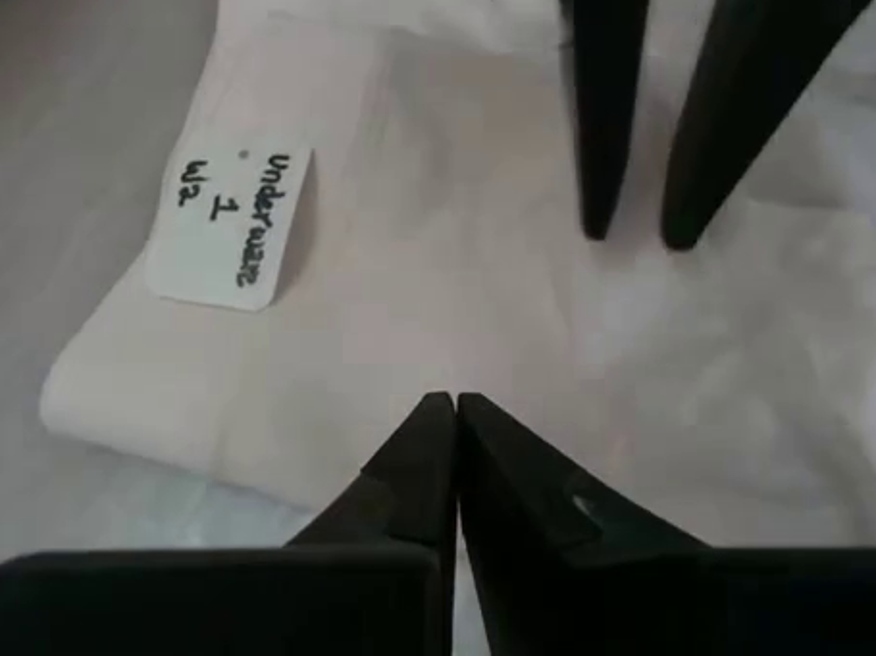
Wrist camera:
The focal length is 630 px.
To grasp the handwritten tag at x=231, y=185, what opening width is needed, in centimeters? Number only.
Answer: 3.3
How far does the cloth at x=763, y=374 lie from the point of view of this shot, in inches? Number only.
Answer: 5.2
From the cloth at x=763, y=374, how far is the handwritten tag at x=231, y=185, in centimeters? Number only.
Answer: 12.9
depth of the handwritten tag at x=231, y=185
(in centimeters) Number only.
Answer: 15.5
